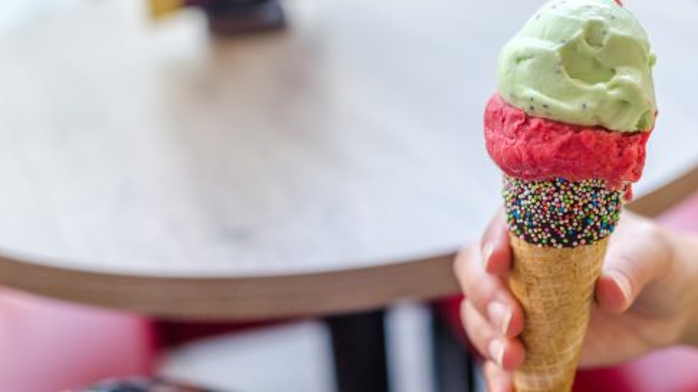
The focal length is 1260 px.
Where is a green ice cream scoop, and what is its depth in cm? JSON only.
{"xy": [580, 65], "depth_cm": 47.8}
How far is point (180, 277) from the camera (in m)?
0.63
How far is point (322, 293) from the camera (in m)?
0.63
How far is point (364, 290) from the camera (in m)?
0.64
